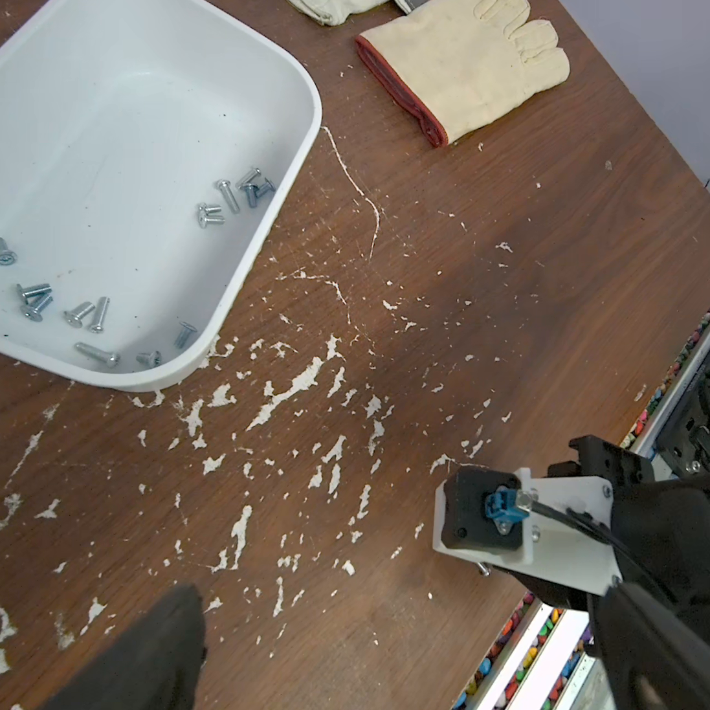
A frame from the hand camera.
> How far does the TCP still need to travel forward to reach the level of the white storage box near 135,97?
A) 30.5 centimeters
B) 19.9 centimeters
A)
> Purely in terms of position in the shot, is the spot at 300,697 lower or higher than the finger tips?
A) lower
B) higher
A)
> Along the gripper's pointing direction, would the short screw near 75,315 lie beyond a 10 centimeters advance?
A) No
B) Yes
B)
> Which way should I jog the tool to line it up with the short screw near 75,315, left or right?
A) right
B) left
B)
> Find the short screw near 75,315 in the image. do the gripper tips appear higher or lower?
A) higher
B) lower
B)
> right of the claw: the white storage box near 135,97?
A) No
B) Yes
A)
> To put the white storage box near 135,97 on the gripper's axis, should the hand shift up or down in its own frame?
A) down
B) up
B)
